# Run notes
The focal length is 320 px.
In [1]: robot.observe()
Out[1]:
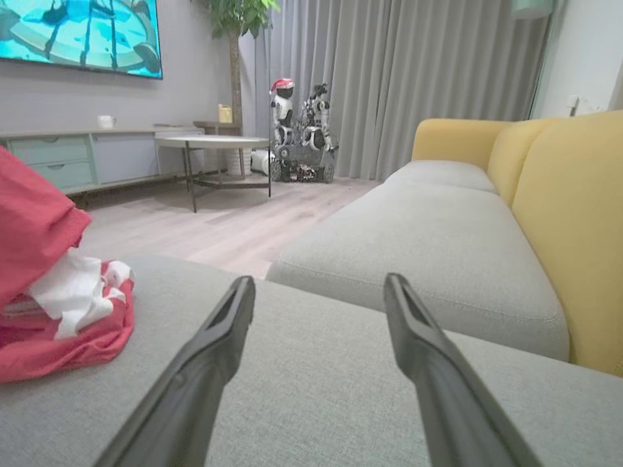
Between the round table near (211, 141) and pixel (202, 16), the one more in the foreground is the round table near (211, 141).
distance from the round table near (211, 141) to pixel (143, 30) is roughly 1.23 meters
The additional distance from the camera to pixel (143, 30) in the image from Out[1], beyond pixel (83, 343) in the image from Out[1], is 2.23 meters.
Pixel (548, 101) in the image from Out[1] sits 2.41 meters from the camera.
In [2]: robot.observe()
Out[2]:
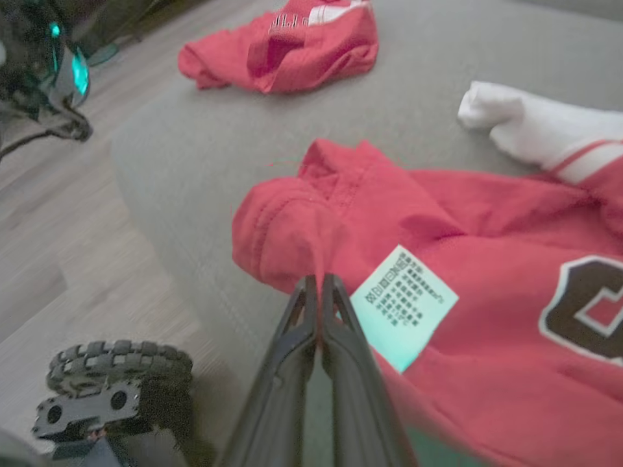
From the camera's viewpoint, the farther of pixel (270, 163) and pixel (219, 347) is pixel (270, 163).
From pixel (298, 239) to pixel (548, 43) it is 0.37 meters.
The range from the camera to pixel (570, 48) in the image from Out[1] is 2.09 meters.
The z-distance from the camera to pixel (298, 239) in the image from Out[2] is 0.13 meters.
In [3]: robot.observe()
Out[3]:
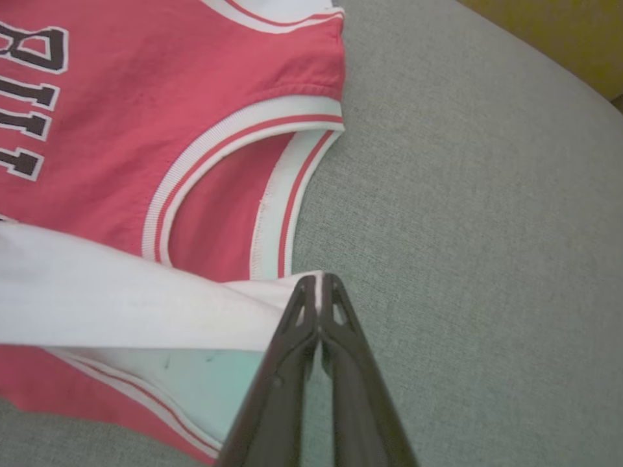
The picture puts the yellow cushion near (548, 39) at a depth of 0.38 meters.
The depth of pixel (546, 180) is 0.25 meters.
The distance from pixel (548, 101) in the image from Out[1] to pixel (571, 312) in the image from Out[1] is 2.54 meters.
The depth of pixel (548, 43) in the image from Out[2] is 0.33 meters.
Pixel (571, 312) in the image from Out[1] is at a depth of 0.55 meters.
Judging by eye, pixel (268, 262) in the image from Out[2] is 0.15 meters from the camera.
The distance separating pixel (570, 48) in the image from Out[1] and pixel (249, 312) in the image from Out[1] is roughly 2.91 meters.
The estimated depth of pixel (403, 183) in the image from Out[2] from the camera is 0.20 meters.
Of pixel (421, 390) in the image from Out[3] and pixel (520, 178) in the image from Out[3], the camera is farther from pixel (520, 178) in the image from Out[3].
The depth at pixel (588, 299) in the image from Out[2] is 0.14 meters.
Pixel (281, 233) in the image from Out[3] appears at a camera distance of 0.18 meters.
